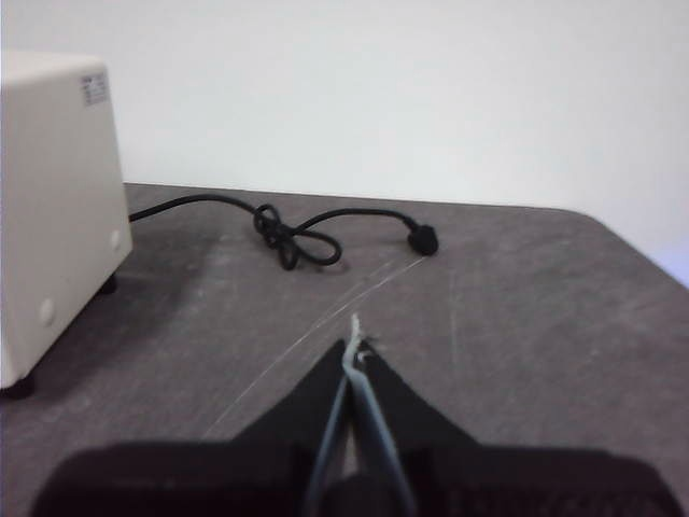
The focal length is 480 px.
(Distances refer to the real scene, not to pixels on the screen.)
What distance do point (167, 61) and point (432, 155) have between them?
406mm

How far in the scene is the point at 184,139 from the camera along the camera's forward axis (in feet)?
2.416

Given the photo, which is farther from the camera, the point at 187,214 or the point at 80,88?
the point at 187,214

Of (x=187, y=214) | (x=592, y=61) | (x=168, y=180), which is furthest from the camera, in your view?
(x=168, y=180)

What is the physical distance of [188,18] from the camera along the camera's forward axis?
66.4 centimetres

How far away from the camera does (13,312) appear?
285 mm

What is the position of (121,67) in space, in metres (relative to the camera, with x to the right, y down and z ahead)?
(-0.328, -0.268, 0.690)

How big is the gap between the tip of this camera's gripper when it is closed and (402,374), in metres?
0.254

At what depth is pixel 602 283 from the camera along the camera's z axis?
0.545 m

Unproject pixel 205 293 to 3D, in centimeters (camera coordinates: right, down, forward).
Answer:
(-14.2, 3.5, 46.5)

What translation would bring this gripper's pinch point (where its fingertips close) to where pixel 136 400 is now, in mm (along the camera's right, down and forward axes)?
(-147, 71, 196)

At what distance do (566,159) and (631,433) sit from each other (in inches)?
20.32

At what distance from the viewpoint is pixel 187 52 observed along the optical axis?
2.237 feet

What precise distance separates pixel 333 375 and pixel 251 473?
5.1 centimetres

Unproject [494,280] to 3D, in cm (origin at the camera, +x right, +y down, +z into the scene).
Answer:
(15.6, 2.6, 53.6)

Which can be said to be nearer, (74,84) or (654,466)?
(654,466)

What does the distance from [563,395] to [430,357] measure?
0.102m

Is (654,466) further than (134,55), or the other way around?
(134,55)

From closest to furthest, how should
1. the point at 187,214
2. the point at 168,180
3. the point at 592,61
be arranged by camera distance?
the point at 187,214
the point at 592,61
the point at 168,180

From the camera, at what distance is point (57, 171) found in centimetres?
32.4

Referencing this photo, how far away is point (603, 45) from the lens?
679mm

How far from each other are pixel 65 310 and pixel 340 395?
0.315 metres

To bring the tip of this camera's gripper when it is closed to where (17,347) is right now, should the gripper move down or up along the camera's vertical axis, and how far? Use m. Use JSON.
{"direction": "down", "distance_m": 0.028}

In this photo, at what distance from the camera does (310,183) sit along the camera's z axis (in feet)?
2.520

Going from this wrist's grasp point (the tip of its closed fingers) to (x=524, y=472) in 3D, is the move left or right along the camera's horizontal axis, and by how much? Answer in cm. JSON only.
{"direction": "right", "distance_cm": 1.9}

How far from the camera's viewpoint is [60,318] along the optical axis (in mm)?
339

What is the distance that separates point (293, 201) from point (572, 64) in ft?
1.458
